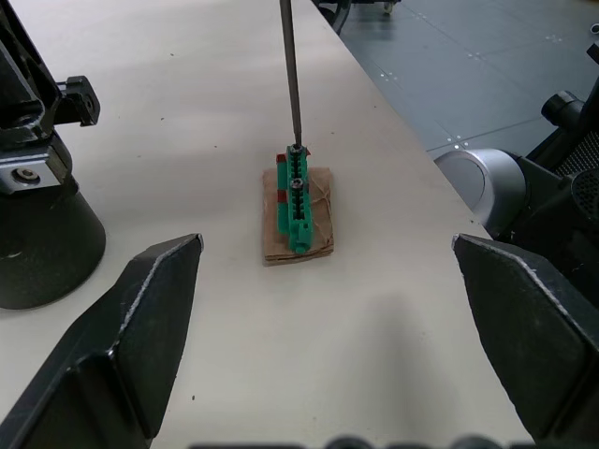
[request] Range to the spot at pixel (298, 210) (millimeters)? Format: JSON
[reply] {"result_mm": 138}
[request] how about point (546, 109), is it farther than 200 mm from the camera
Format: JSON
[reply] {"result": true}
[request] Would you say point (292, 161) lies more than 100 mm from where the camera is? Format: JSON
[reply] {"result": true}
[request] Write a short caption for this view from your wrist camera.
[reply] Thin metal rod touching a green part on a table
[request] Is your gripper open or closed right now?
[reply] Your gripper is open, with its two fingers spread wide apart.
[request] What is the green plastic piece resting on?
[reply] A small brown cardboard-like pad
